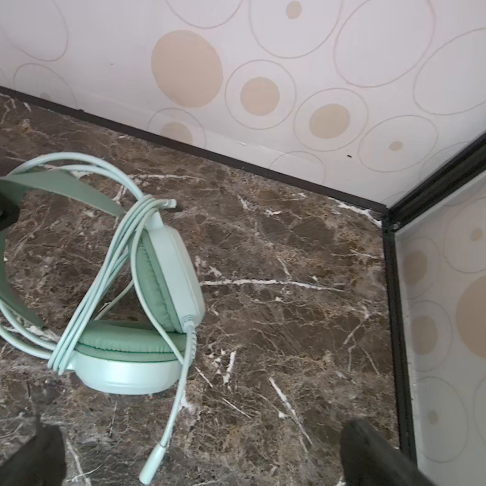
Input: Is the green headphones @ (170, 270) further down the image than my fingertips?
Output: no
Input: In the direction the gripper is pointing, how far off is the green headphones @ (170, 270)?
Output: approximately 6 inches
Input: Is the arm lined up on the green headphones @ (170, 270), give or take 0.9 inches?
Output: no
